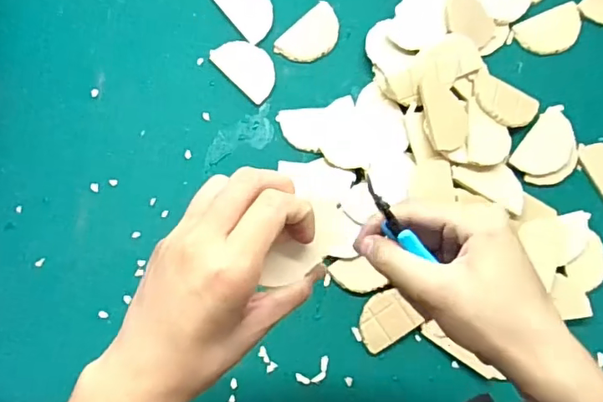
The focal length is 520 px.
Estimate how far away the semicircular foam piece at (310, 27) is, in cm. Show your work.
Endpoints: (277, 54), (331, 5)
Physical size ~ 7.3 cm
Size in the image = sqrt((331 - 277)**2 + (54 - 5)**2) = 73 px
Depth = focal length * physical size / size in the image = 520 * 7.3 / 73 = 52.0 cm
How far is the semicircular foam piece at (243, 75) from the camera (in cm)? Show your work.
Endpoints: (212, 49), (266, 100)
Physical size ~ 7.4 cm
Size in the image = sqrt((266 - 212)**2 + (100 - 49)**2) = 74 px
Depth = focal length * physical size / size in the image = 520 * 7.4 / 74 = 52.0 cm
